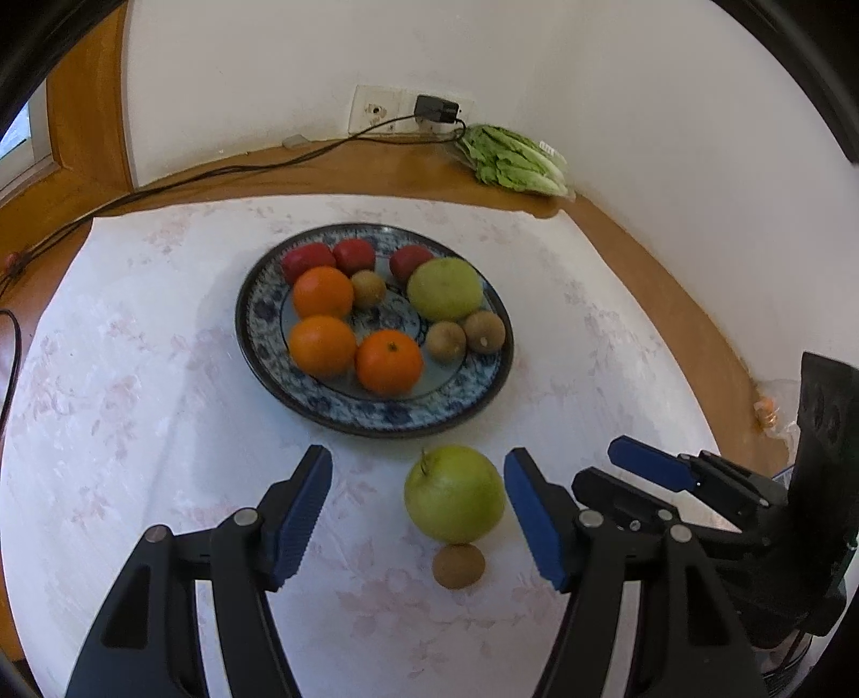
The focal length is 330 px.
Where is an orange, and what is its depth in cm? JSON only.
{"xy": [389, 362], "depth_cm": 16.1}
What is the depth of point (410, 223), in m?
0.300
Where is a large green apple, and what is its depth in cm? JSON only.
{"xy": [455, 488], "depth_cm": 12.4}
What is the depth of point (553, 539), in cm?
7.0
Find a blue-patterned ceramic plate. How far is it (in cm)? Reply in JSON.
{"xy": [445, 396], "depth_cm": 18.7}
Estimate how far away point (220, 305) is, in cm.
18.9
